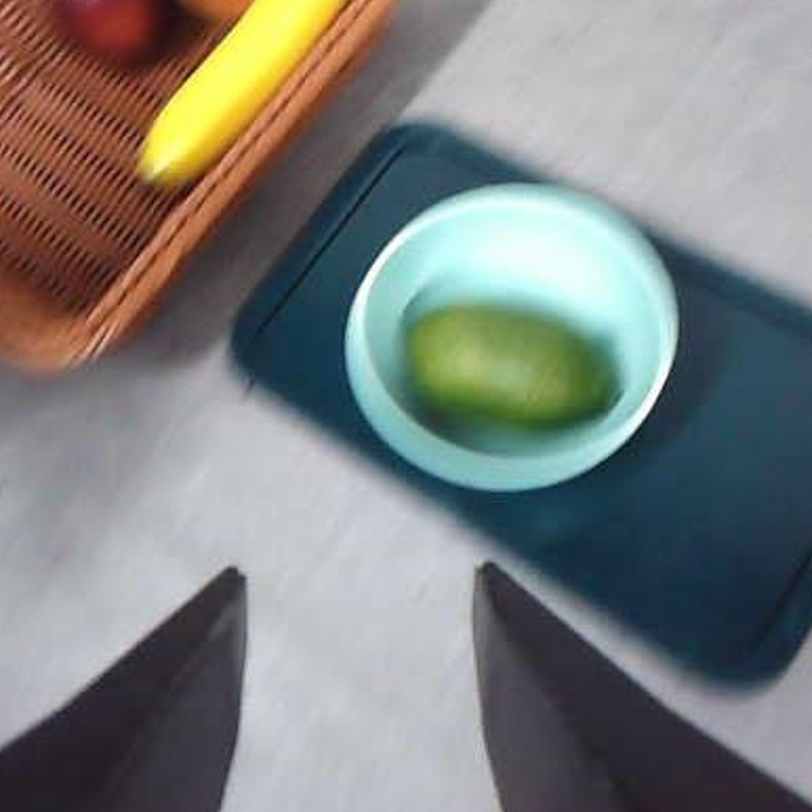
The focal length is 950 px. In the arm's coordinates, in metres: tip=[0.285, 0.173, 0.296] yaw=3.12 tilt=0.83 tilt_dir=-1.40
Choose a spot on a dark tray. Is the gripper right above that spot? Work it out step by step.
Dark tray: pixel (781, 499)
Spot straight below the gripper: (491, 741)
Offset right in the picture ≈ 0.118 m
Offset up in the picture ≈ 0.090 m
Picture right, in the arm's axes = (cos(yaw), sin(yaw)) = (cos(3.12), sin(3.12)) = (-1.000, 0.022)
Picture up, in the arm's axes = (-sin(yaw), cos(yaw)) = (-0.022, -1.000)
Move = offset right × picture right + offset up × picture up = 0.118 × (-1.000, 0.022) + 0.090 × (-0.022, -1.000) = (-0.120, -0.087) m
New position = tip + move = (0.285, 0.173) + (-0.120, -0.087) = (0.165, 0.086) m
Length of the move = √((-0.120)² + (-0.087)²) = 0.148 m
Lined up (within 0.02 m)? 0.148 ≥ 0.02, so no
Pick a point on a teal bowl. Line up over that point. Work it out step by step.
Teal bowl: pixel (512, 251)
Spot straight below the gripper: (491, 741)
Offset right in the picture ≈ 0.021 m
Offset up in the picture ≈ 0.183 m
Picture right, in the arm's axes = (cos(yaw), sin(yaw)) = (cos(3.12), sin(3.12)) = (-1.000, 0.022)
Picture up, in the arm's axes = (-sin(yaw), cos(yaw)) = (-0.022, -1.000)
Move = offset right × picture right + offset up × picture up = 0.021 × (-1.000, 0.022) + 0.183 × (-0.022, -1.000) = (-0.025, -0.183) m
New position = tip + move = (0.285, 0.173) + (-0.025, -0.183) = (0.260, -0.010) m
Length of the move = √((-0.025)² + (-0.183)²) = 0.185 m
Already lined up (within 0.02 m)? 0.185 ≥ 0.02, so no
